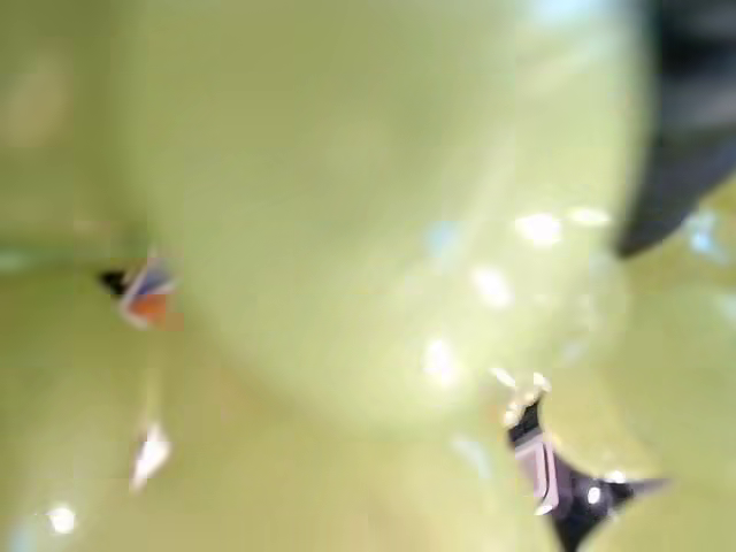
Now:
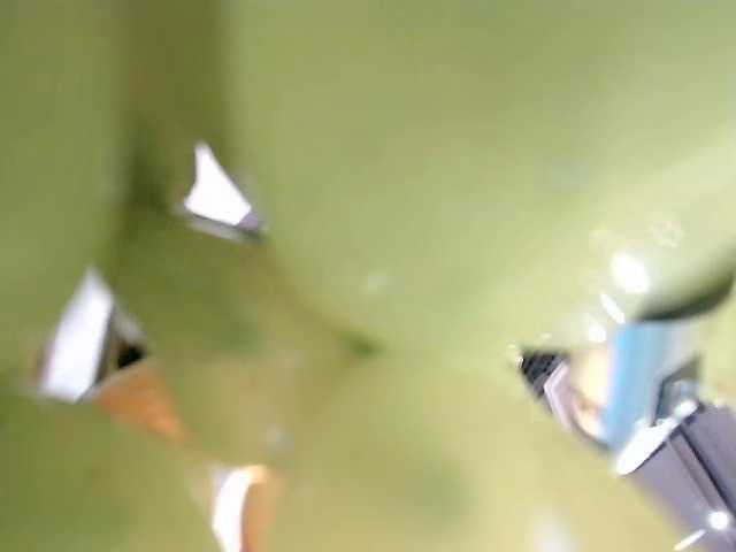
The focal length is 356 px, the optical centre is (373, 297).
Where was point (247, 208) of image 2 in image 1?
moved
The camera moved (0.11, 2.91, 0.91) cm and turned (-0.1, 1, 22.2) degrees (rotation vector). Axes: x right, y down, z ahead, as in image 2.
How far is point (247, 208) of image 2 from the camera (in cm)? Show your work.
Same point in image 1: it moved, so can't triangulate
Depth by eye ≈ 8.4 cm
